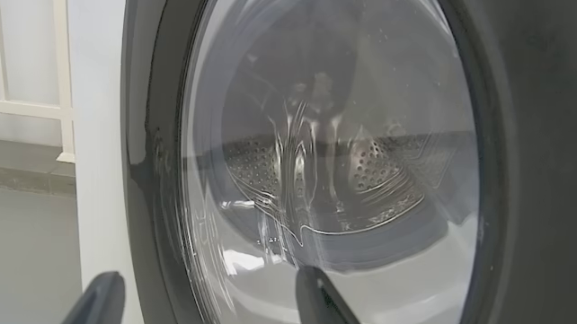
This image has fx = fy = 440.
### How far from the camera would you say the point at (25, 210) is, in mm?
It's about 1066mm away.

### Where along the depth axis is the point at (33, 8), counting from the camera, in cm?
About 107.2cm.

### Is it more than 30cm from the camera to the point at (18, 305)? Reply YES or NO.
YES

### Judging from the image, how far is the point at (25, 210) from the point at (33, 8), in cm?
approx 51.2cm

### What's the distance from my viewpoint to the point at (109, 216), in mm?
Its depth is about 466mm.

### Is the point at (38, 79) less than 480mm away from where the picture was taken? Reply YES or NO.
NO

